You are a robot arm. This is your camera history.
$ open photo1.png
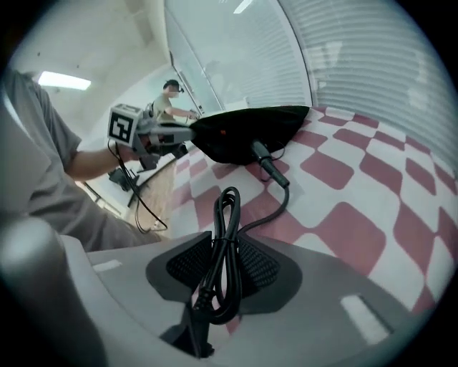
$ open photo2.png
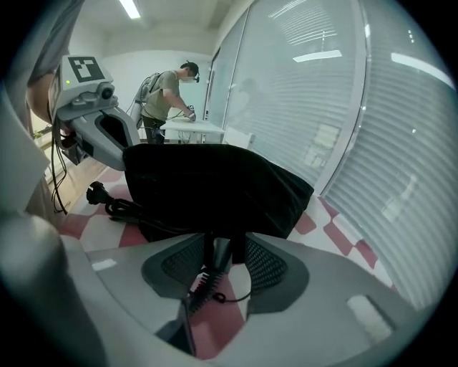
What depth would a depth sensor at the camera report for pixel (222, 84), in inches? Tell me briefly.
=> Measured from the camera, pixel (222, 84) is 44.1 inches away.
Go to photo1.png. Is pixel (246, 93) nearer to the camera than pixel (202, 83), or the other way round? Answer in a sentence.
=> In the depth comparison of pixel (202, 83) and pixel (246, 93), the closer one is pixel (246, 93).
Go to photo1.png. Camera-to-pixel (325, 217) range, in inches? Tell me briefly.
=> The picture puts pixel (325, 217) at a depth of 4.0 inches.
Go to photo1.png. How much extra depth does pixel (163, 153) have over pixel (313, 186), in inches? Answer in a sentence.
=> Taking pixel (313, 186) as the reference, pixel (163, 153) is farther away by 4.4 inches.
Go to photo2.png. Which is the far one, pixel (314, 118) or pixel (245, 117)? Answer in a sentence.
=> Of the pair pixel (314, 118) and pixel (245, 117), the one farther out is pixel (245, 117).
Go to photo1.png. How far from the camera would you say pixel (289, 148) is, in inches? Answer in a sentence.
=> Relative to the camera, pixel (289, 148) sits at a depth of 8.6 inches.
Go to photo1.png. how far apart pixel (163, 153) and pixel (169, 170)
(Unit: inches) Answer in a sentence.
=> The actual distance between pixel (163, 153) and pixel (169, 170) is close to 123.8 inches.
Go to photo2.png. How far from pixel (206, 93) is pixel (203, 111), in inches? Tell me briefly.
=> Straight-line distance, pixel (203, 111) to pixel (206, 93): 19.1 inches.
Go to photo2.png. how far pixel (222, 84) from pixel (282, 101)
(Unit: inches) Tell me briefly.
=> From pixel (222, 84) to pixel (282, 101) it is 46.3 inches.
